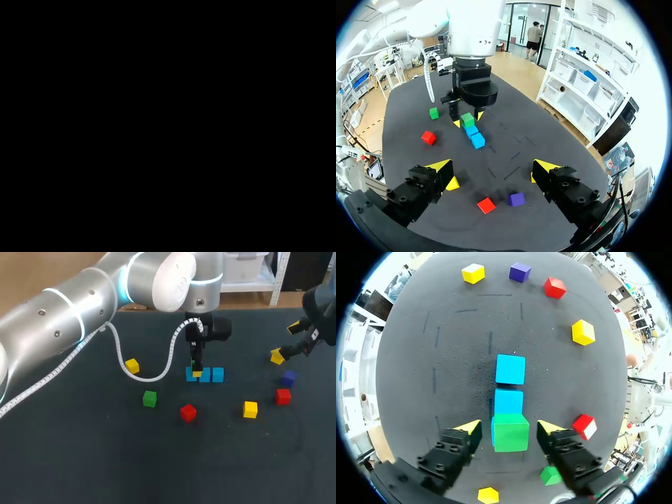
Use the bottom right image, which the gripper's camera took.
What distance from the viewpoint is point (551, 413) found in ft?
0.498

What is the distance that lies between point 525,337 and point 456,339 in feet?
0.328

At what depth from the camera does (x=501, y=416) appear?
10.5 cm

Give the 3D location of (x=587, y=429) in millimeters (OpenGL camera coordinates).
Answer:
(123, -76, -127)

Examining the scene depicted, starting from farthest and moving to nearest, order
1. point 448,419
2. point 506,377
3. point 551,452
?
point 448,419 > point 506,377 > point 551,452

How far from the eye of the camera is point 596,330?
6.54 inches

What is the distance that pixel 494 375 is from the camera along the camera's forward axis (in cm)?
14.4

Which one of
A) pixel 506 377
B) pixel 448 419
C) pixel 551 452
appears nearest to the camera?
pixel 551 452

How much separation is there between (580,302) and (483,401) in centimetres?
28.5

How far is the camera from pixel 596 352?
16.4 centimetres

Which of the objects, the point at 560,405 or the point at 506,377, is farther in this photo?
the point at 560,405

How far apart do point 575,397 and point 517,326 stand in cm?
14.5

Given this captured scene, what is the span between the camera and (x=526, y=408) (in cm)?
14.8

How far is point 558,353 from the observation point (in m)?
0.154

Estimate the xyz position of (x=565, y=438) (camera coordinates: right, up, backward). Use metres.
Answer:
(0.040, -0.041, -0.063)

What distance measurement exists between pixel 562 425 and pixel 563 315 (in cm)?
19.1

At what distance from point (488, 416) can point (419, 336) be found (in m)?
0.175

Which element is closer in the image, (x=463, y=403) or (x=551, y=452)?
(x=551, y=452)

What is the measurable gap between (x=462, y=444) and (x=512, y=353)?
123 millimetres

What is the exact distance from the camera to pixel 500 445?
0.280 ft

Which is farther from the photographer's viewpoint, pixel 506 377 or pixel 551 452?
pixel 506 377

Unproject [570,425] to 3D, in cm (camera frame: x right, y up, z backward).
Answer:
(10.4, -7.6, -15.6)

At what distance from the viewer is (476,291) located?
5.56 inches
